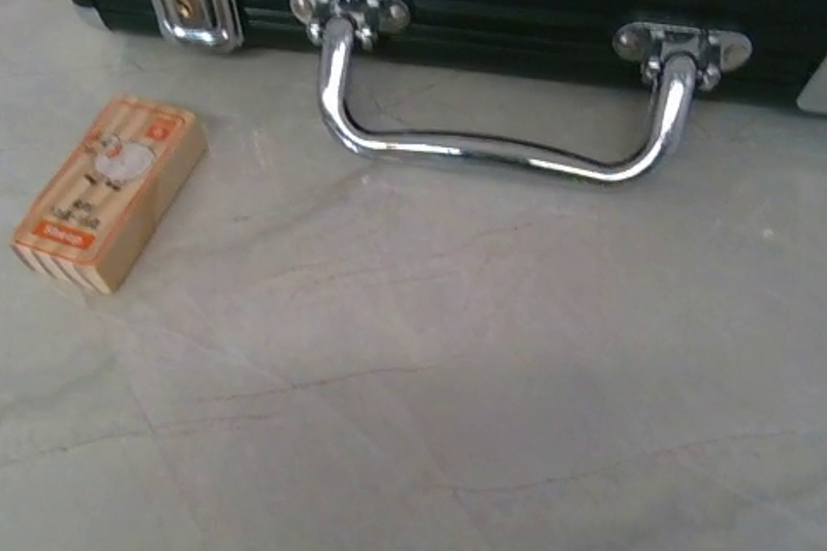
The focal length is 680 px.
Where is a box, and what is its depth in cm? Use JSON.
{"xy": [88, 225], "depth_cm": 18.4}
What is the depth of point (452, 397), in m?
0.17
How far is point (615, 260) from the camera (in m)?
0.19
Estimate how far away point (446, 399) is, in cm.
17.2
